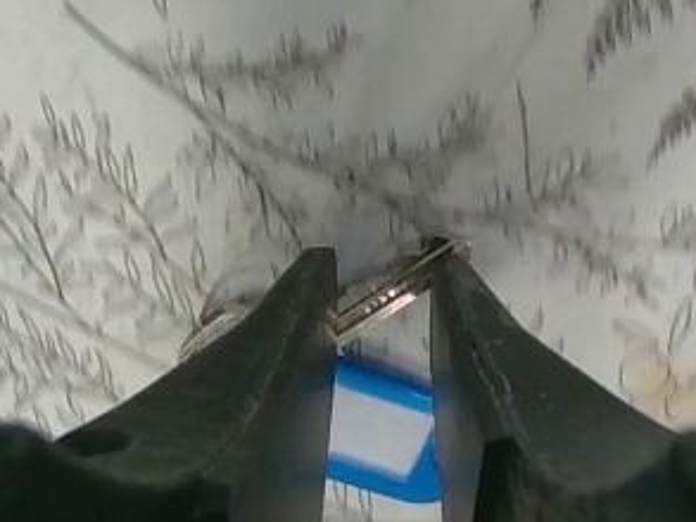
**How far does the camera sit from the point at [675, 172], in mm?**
~145mm

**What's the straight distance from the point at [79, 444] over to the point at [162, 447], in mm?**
~7mm

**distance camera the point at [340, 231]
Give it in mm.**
~151mm

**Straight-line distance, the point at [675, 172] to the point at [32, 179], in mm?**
~102mm

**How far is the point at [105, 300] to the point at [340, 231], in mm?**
~41mm

